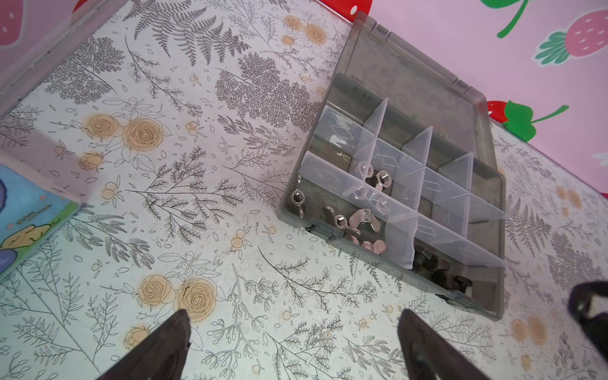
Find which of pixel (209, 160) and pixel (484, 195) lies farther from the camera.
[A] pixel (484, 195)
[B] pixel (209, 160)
A
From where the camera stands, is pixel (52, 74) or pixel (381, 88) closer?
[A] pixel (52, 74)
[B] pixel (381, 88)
A
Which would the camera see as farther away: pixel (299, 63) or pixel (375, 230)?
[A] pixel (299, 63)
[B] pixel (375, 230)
A
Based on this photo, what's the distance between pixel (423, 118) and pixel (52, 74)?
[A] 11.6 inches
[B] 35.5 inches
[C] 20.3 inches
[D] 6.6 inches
C
